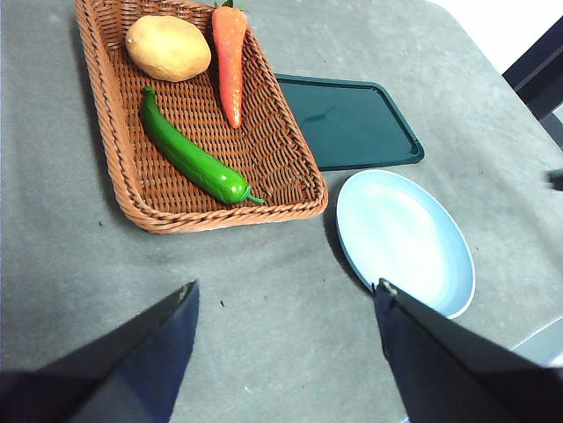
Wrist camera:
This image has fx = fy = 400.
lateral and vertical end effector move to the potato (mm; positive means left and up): 119, 86
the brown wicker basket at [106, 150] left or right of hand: left
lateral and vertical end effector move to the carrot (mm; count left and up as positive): 63, 76
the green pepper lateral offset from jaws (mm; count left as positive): 90
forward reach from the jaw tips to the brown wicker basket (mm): 189
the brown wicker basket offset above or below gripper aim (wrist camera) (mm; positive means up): 9
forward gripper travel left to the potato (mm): 316
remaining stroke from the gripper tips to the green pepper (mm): 245
